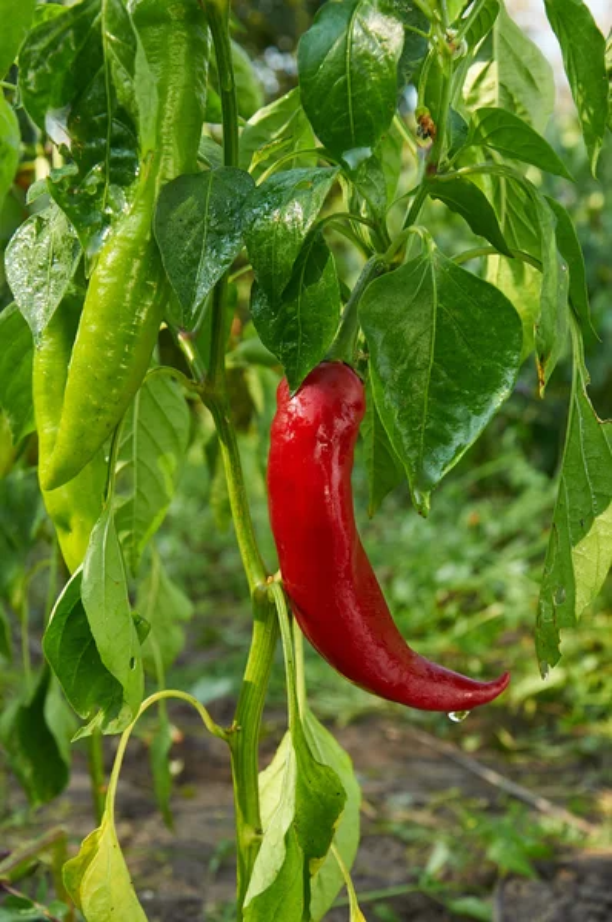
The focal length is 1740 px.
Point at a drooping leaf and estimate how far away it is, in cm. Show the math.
Location: (437, 361)
Edges: (425, 512), (440, 254)
Span in pixels = √((440 − 425)² + (512 − 254)²) = 258 px
True span ≈ 9.0 cm
Distance = focal length × true span ÷ span in pixels = 1740 × 9.0 ÷ 258 = 60.7 cm
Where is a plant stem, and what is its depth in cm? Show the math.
Location: (240, 510)
Edges: (216, 0), (240, 916)
Span in pixels = √((240 − 216)² + (916 − 0)²) = 916 px
True span ≈ 37.1 cm
Distance = focal length × true span ÷ span in pixels = 1740 × 37.1 ÷ 916 = 70.5 cm
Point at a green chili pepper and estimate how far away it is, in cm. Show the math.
Location: (48, 411)
Edges: (63, 300), (76, 567)
Span in pixels = √((76 − 63)² + (567 − 300)²) = 267 px
True span ≈ 10.9 cm
Distance = focal length × true span ÷ span in pixels = 1740 × 10.9 ÷ 267 = 71.0 cm
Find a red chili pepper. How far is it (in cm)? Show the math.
Location: (342, 555)
Edges: (280, 383), (400, 703)
Span in pixels = √((400 − 280)² + (703 − 383)²) = 342 px
True span ≈ 13.3 cm
Distance = focal length × true span ÷ span in pixels = 1740 × 13.3 ÷ 342 = 67.7 cm
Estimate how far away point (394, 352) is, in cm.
60.8
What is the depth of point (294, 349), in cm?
62.5
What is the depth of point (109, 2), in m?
0.578
